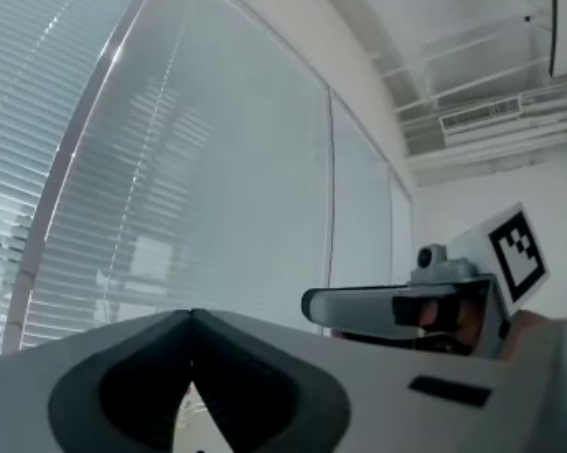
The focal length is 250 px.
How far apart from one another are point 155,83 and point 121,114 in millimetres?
155

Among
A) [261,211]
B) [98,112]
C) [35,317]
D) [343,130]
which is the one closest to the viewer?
[35,317]

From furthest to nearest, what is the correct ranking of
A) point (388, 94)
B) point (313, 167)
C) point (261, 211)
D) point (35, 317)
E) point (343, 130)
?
1. point (388, 94)
2. point (343, 130)
3. point (313, 167)
4. point (261, 211)
5. point (35, 317)

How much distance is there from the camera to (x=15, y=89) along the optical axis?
25.7 cm

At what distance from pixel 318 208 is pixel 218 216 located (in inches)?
23.27

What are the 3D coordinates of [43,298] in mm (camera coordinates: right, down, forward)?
(-435, 159, 321)

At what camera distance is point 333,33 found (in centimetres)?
179.9

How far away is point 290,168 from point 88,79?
787 mm

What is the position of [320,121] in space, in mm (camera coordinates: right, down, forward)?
(217, -548, 1297)

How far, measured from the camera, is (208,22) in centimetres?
71.9

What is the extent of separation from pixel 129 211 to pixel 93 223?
8.9cm

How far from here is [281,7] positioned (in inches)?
46.32

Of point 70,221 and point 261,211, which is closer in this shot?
point 70,221

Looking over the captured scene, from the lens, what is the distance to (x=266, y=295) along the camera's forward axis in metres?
0.84

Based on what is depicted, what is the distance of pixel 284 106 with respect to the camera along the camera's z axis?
3.384ft

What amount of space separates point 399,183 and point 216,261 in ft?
8.22

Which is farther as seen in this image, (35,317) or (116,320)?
(116,320)

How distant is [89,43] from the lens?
0.38 m

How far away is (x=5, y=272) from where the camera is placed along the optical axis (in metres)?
0.26

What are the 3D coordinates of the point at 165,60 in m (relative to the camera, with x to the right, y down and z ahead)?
(-0.311, -0.489, 0.567)

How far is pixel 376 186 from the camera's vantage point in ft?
6.38

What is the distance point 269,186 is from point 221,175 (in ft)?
0.73

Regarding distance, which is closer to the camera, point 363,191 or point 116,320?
point 116,320
